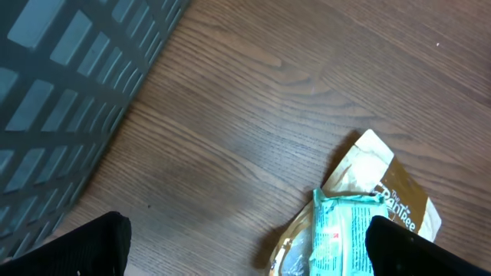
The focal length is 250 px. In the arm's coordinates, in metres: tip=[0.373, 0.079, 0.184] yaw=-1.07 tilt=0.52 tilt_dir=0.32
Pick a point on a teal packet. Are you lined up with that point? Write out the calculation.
Teal packet: pixel (343, 213)
Going straight down, the gripper lands at: (228, 176)
Error right in the image ≈ 0.115 m
Error up in the image ≈ -0.032 m
Image right, in the arm's axes = (cos(yaw), sin(yaw)) = (cos(-1.07), sin(-1.07)) = (0.480, -0.877)
Image up, in the arm's axes = (-sin(yaw), cos(yaw)) = (0.877, 0.480)
Move = error right * image right + error up * image up = 0.115 * (0.480, -0.877) + (-0.032) * (0.877, 0.480) = (0.027, -0.116) m
New position = tip + move = (0.373, 0.079) + (0.027, -0.116) = (0.400, -0.037) m
Distance to move = sqrt(0.027^2 + (-0.116)^2) = 0.119 m
Lined up (within 0.02 m)? 0.119 >= 0.02, so no
